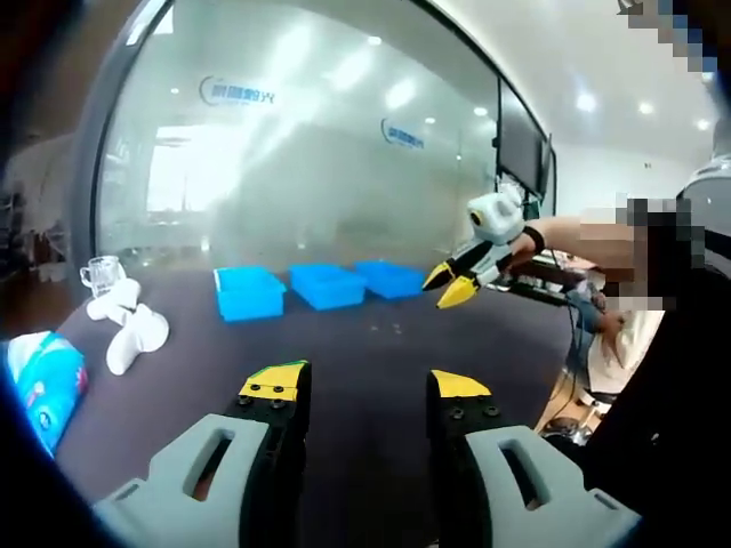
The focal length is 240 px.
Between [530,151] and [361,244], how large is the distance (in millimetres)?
912

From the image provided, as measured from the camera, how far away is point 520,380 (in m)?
0.254

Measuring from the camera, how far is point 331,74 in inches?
24.55

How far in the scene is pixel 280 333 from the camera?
0.339 meters

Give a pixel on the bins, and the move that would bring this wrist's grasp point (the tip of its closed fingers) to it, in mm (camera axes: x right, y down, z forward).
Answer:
(249, 292), offset (-198, -7, 235)

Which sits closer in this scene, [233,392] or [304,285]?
[233,392]

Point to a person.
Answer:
[613,324]

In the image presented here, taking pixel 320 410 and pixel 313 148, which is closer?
pixel 320 410

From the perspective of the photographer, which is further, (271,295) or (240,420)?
(271,295)

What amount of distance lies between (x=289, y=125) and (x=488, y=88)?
1485 mm

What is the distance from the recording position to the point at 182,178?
45.8cm

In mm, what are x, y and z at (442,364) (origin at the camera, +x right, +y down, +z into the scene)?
(97, 135, 301)

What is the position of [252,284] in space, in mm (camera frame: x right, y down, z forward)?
(-255, 39, 474)

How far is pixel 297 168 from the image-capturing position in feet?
2.166

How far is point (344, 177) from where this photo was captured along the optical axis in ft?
2.519

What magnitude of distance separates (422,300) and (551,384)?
1.213ft

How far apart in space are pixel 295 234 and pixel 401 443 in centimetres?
65.3

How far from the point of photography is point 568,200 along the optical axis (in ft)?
8.236

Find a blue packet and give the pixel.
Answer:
(46, 388)

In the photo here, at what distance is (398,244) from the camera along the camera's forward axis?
984 mm

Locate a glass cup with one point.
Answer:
(101, 272)
